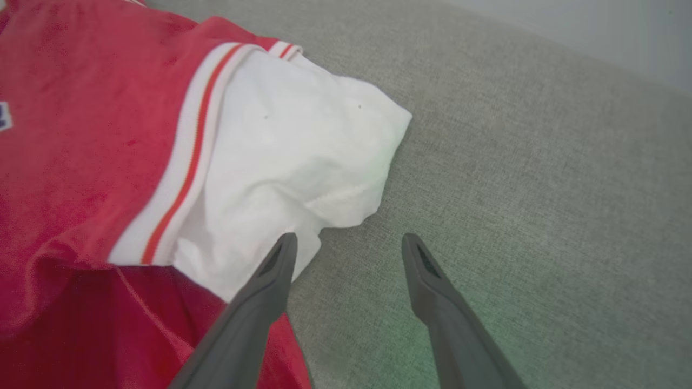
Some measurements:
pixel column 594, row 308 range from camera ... 0.124 meters
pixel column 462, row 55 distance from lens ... 0.183 meters
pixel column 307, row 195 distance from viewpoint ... 0.119 meters
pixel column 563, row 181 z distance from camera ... 0.147 meters
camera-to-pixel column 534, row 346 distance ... 0.121 meters
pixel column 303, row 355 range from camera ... 0.127 meters
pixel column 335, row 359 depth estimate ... 0.127 meters
